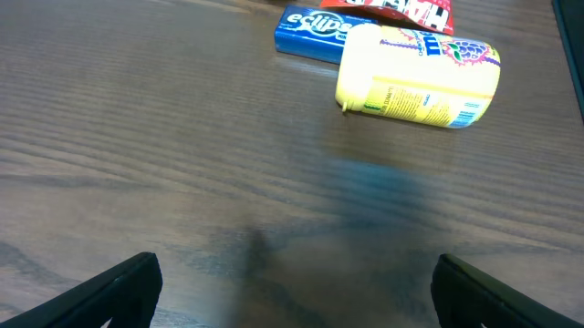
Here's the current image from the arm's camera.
**If crop_x is updated from the red packet at [429, 13]'s center x to the blue Oreo pack's center x, does the crop move toward the left or right?**
left

**Looking at a see-through print of this image from the printed side, is the blue Oreo pack to the left or right of the yellow bottle at [418, 76]?**
left

**If the red packet at [429, 13] were dragged vertically to the bottom of the photo, would the bottom-right quarter contain it?**
yes

**Splitting the image down the middle, would the right piece hold less or more of the yellow bottle at [418, 76] than the left piece?**
more

